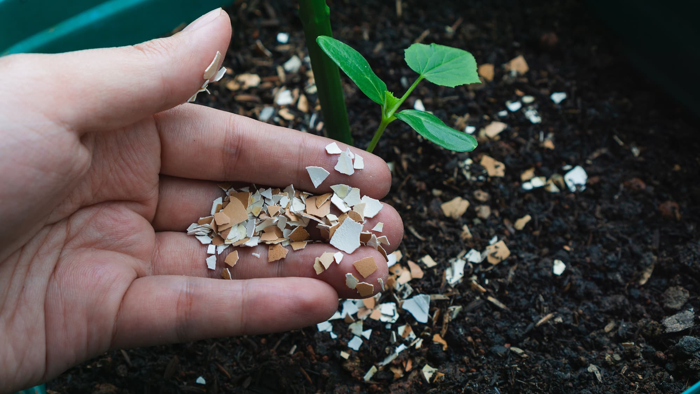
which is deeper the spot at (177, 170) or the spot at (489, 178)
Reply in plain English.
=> The spot at (489, 178), it's more distant.
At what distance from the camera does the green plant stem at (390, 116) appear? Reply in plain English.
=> Approximately 22.1 cm.
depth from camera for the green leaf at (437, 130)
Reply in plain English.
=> Approximately 21.4 cm.
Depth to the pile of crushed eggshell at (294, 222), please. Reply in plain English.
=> Estimated at 24.0 cm.
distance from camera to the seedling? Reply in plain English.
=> 23.0 cm from the camera.
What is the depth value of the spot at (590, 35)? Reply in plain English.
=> Around 32.9 cm.
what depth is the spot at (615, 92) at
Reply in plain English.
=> About 31.3 cm.
